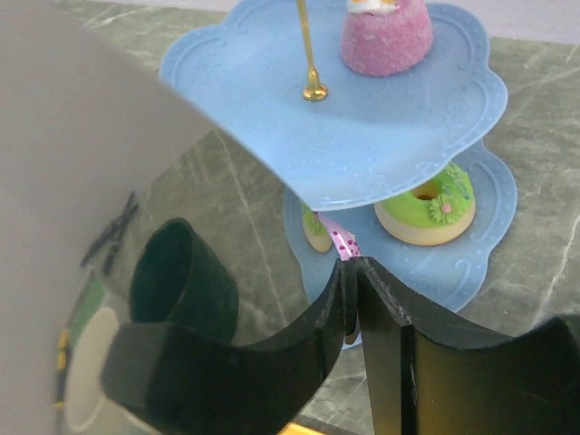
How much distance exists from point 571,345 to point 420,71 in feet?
0.723

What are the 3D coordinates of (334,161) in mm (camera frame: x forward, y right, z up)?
(198, 23, 28)

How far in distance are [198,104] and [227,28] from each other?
6.7 centimetres

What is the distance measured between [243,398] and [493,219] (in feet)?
0.828

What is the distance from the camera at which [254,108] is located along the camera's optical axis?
23.5 cm

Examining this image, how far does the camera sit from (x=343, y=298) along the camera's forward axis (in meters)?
0.118

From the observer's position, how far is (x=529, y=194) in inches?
11.31

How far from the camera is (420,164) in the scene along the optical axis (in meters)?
0.180

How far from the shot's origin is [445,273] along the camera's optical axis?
253 mm

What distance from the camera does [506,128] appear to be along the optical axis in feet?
1.065

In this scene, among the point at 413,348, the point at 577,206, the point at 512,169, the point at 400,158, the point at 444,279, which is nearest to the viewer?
the point at 413,348

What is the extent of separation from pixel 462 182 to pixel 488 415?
237mm

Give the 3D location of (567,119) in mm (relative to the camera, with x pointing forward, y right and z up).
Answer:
(320, 235, 83)

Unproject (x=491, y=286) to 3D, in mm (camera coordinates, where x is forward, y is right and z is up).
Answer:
(255, 134, -46)

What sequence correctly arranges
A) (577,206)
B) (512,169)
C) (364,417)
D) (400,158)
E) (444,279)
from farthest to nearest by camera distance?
(512,169)
(577,206)
(444,279)
(364,417)
(400,158)

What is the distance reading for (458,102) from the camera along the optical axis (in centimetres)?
20.2

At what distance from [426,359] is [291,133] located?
0.166 meters

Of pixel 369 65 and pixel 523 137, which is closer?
pixel 369 65

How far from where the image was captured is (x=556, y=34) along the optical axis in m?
0.370

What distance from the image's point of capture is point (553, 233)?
267 millimetres

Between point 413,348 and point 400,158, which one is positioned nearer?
point 413,348
